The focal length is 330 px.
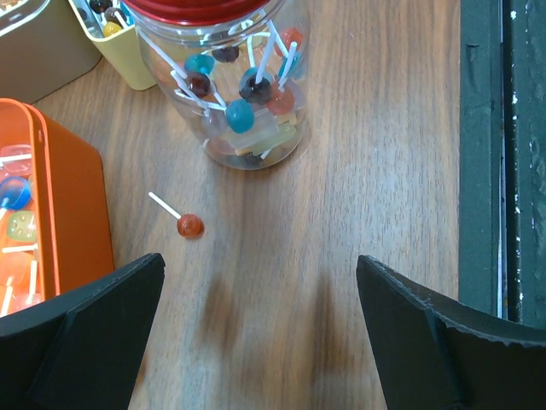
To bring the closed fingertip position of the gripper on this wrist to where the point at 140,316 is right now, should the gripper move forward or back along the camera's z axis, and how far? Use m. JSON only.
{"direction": "back", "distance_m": 0.027}

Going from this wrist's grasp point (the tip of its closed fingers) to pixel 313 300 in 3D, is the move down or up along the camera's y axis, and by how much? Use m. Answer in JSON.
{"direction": "down", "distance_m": 0.031}

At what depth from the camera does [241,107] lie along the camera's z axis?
14.7 cm

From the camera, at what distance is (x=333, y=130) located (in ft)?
0.73

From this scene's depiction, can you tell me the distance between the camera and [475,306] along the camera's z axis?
0.21 metres

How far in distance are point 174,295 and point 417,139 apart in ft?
0.61

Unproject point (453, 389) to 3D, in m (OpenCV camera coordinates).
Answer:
(0.037, 0.039, 0.070)

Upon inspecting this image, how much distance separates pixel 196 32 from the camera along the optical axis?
10.9 cm

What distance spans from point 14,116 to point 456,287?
277 millimetres

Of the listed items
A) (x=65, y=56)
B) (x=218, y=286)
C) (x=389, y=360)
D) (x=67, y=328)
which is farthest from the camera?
(x=65, y=56)

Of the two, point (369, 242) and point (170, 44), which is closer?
point (170, 44)

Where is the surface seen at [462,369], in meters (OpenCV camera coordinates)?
(0.038, 0.033, 0.067)

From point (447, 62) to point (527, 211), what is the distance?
0.370 ft

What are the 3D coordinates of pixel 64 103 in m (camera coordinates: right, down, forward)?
(-0.157, -0.076, 0.242)

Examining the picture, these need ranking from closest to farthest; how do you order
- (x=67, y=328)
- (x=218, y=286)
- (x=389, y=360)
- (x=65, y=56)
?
(x=67, y=328)
(x=389, y=360)
(x=218, y=286)
(x=65, y=56)

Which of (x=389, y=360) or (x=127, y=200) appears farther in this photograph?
(x=127, y=200)

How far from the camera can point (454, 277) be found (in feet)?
0.65

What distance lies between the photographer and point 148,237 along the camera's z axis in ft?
0.70

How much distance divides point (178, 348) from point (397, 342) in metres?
0.14

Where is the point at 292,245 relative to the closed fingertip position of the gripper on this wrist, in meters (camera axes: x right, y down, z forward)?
(0.017, -0.001, 0.059)

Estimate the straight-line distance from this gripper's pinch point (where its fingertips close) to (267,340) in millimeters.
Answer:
71

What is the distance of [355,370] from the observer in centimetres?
18.8

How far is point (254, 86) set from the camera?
13.9cm

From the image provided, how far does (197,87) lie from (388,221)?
0.14m

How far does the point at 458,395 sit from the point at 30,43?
0.908 ft

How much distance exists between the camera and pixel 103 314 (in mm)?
95

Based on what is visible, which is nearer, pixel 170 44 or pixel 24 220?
pixel 170 44
